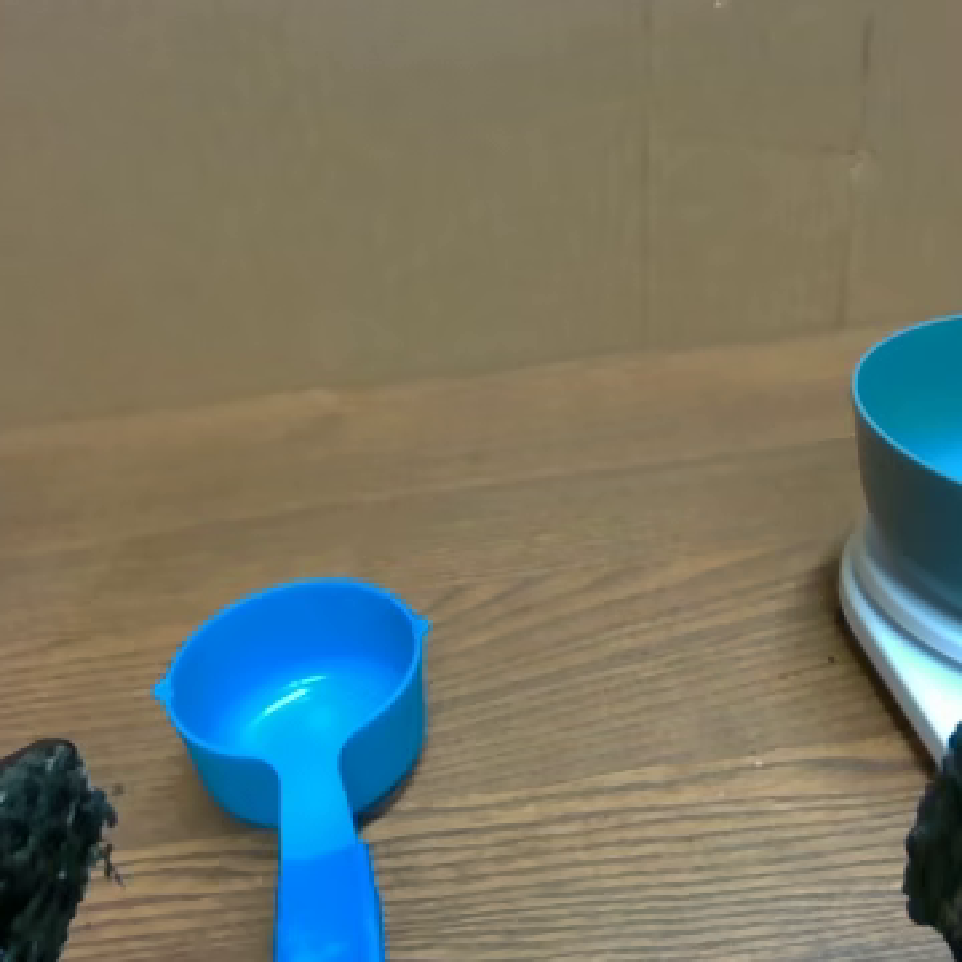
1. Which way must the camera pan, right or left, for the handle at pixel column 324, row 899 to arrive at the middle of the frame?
Left
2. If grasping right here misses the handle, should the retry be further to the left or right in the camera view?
Left
